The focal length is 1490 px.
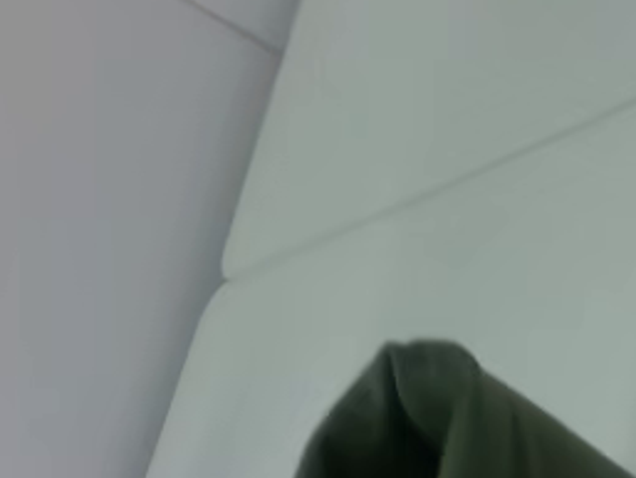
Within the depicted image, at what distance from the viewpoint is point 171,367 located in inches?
41.28

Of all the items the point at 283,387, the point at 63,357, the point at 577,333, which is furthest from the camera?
the point at 63,357

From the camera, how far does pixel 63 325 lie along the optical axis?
102.0 centimetres

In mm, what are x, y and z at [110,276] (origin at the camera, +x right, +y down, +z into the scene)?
(-141, 26, 1044)

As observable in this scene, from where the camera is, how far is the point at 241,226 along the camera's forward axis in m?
1.04

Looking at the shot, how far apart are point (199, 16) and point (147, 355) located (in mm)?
254

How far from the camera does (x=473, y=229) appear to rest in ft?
2.41

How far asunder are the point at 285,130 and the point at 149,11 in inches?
5.66

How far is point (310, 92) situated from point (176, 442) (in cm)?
25.1

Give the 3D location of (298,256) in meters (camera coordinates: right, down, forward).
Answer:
(-0.012, 0.011, 0.923)

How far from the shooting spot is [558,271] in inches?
25.55

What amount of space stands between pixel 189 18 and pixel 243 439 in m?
0.36

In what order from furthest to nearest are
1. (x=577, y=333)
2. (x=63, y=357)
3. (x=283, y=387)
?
1. (x=63, y=357)
2. (x=283, y=387)
3. (x=577, y=333)

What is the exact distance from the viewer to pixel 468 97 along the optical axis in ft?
2.64

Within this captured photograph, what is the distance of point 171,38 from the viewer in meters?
1.10

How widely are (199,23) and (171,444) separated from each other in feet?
1.05

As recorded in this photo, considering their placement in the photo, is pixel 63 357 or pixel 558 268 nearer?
pixel 558 268

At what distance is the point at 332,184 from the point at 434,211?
0.501 feet

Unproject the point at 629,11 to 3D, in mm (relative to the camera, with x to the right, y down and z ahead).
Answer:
(144, -105, 691)

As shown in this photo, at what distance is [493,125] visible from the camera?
764mm

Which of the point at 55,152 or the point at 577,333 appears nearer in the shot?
the point at 577,333

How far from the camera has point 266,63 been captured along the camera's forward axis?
3.725 feet

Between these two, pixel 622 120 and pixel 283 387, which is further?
pixel 283 387
